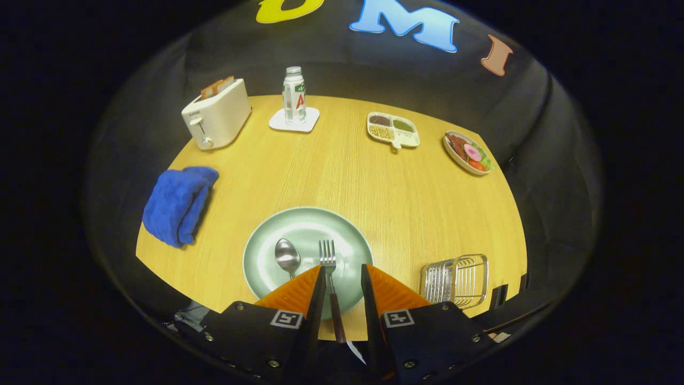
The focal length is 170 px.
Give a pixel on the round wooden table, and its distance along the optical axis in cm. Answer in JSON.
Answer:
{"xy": [406, 208], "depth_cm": 33.8}

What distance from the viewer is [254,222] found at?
27.3cm

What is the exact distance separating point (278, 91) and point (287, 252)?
26.01 inches

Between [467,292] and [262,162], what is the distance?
0.559 metres

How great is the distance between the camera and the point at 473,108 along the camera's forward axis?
473mm

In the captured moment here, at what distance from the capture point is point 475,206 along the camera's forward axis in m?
0.368

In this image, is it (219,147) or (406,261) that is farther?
(219,147)

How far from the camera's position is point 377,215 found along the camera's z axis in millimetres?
321

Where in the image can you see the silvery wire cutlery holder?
(457,280)

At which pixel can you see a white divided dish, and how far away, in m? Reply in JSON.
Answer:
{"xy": [393, 131], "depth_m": 0.461}

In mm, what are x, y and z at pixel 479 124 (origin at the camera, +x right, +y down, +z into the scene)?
(615, -383, 546)

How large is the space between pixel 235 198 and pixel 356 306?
12.44 inches

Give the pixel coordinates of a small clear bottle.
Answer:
(294, 96)

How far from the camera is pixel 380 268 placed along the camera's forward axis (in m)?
0.263

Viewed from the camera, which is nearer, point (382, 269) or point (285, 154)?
point (382, 269)

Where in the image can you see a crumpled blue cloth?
[179, 206]

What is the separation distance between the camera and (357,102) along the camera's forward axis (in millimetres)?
563

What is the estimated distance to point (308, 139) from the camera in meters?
0.409

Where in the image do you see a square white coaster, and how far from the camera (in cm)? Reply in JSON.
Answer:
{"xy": [303, 127], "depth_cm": 42.0}

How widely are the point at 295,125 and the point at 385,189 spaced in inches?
12.20

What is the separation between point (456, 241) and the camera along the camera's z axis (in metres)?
0.306

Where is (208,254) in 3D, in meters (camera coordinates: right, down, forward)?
(-0.251, 0.121, 0.216)

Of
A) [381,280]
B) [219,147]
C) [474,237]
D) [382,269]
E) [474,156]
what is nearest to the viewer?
[381,280]
